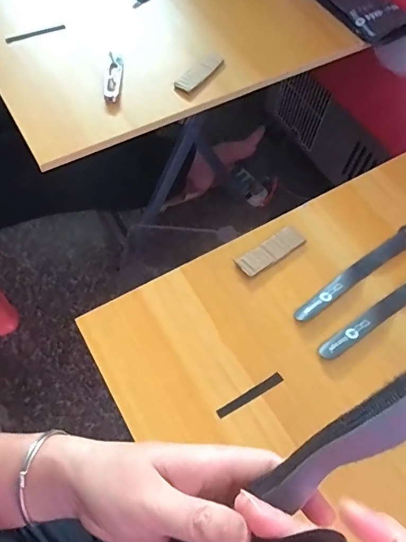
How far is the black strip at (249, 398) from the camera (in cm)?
39.3
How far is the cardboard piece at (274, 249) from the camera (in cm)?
46.9
